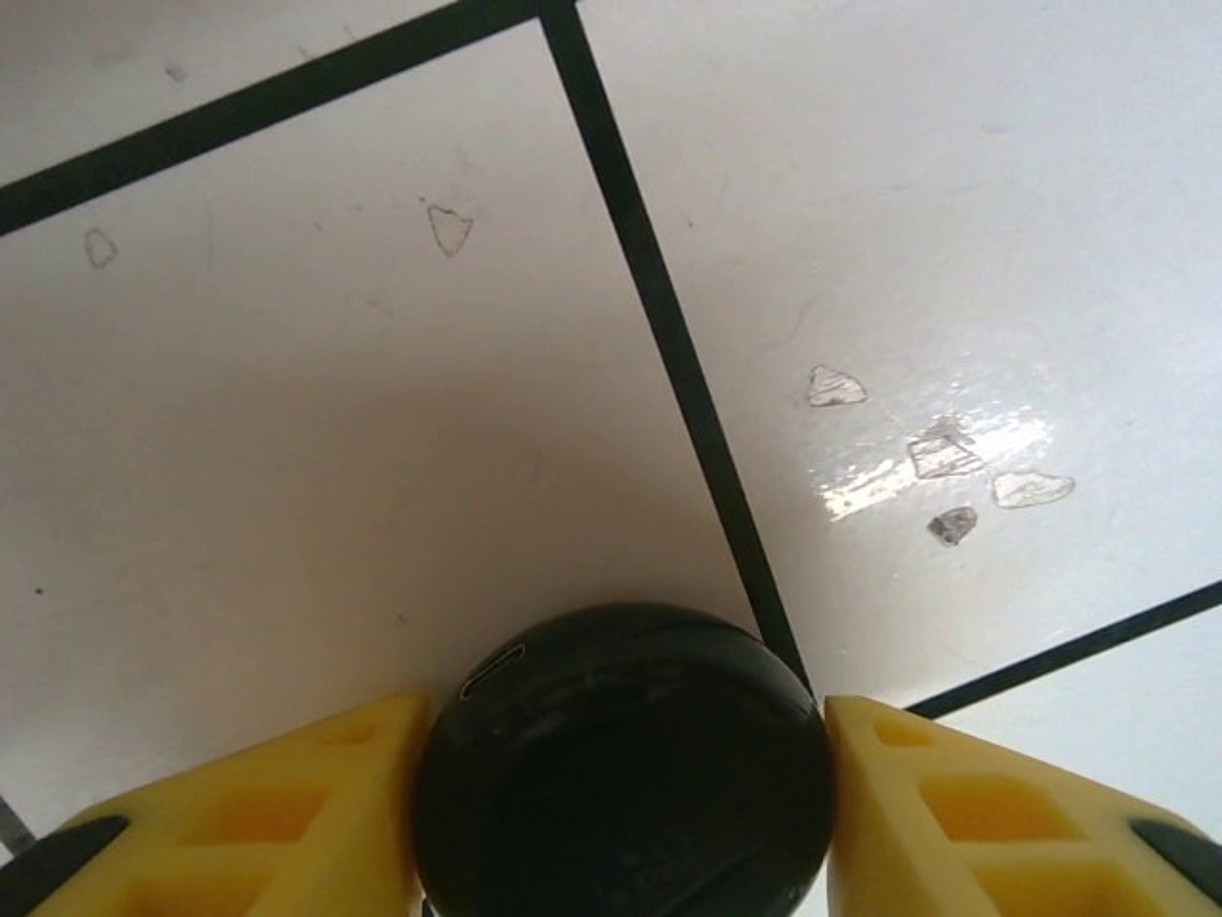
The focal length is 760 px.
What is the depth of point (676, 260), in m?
0.083
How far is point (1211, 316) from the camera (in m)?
0.092
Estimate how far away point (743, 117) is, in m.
0.079
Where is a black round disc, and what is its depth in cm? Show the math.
Location: (621, 784)
Endpoints: (421, 759), (831, 759)
Apparent span = 831 - 421 = 410 px
Physical span ≈ 4.5 cm
Distance from the camera = focal length × physical span / apparent span = 760 × 4.5 / 410 = 8.3 cm
